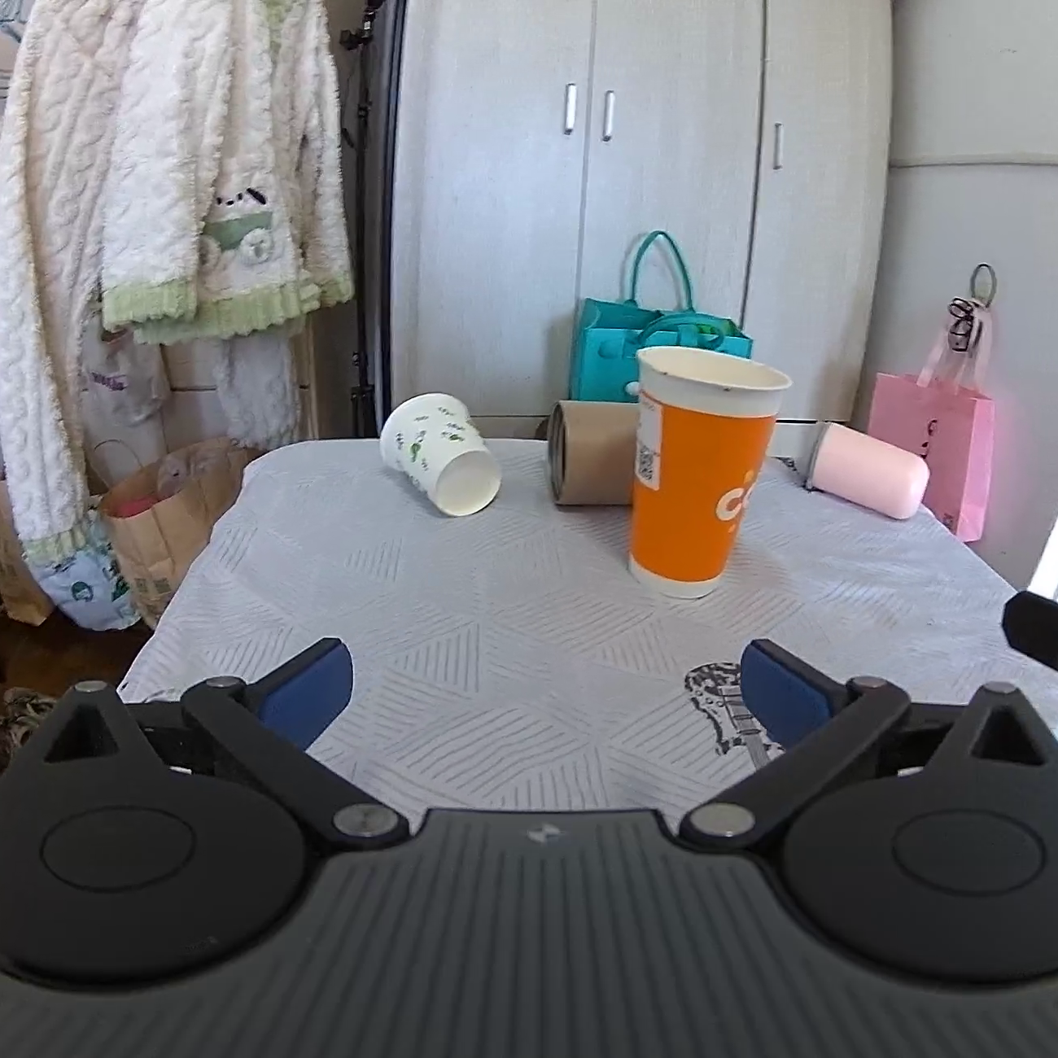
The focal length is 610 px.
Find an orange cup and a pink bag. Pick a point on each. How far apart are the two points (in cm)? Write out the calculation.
Orange cup: pixel (710, 409), depth ≈ 29.2 cm
Pink bag: pixel (941, 420), depth ≈ 91.3 cm
Gap in the image plane ≈ 64.6 cm
Depth gap = 91.3 - 29.2 = 62.1 cm
Total distance = √(gap in the image plane² + depth gap²) = √(64.6² + 62.1²) = 89.6 cm
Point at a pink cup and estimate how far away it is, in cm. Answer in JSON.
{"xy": [855, 468], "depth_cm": 47.4}
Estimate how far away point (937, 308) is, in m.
0.993
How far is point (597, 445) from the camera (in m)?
0.412
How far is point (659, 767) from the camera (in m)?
0.235
